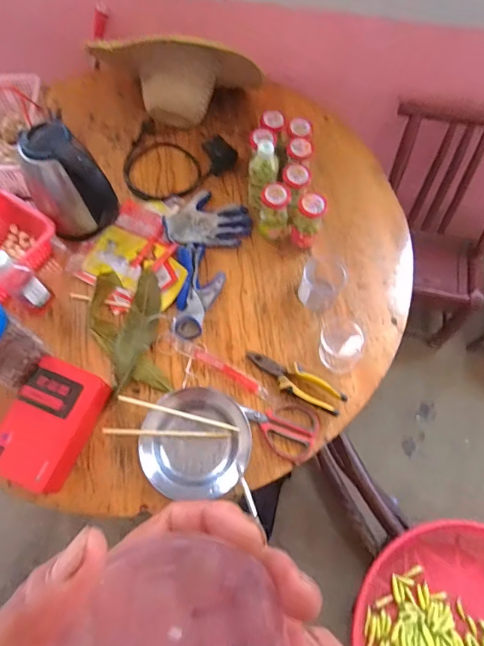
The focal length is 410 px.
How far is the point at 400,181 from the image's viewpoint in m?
1.19

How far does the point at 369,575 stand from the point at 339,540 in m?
0.42

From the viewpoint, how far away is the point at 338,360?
805 mm

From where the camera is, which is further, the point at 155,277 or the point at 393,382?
the point at 393,382

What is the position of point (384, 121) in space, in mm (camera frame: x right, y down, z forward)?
(384, -543, 1105)

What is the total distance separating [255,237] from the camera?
0.91 m

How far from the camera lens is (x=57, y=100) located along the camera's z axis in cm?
109.7

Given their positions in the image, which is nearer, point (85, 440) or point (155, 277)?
point (85, 440)

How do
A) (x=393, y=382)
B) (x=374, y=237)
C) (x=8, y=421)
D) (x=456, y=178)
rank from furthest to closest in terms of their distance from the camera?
(x=393, y=382), (x=456, y=178), (x=374, y=237), (x=8, y=421)

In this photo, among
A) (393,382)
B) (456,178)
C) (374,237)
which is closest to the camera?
(374,237)

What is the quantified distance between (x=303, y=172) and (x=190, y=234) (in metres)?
0.27

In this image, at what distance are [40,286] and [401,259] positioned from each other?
2.449 ft

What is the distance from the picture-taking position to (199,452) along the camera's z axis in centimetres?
73.0

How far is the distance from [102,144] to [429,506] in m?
1.40

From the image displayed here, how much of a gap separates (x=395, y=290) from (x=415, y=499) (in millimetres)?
771

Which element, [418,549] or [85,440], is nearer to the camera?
[85,440]

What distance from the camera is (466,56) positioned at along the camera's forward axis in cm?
96.7

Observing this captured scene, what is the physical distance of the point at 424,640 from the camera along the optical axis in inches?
31.86

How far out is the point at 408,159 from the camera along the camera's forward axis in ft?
3.79

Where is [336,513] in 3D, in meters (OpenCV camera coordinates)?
(0.285, 0.572, 1.233)

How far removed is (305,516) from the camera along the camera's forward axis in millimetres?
1255

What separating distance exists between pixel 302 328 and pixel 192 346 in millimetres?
224

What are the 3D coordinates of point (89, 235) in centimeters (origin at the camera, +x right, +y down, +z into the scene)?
(-33.1, -18.9, 89.0)
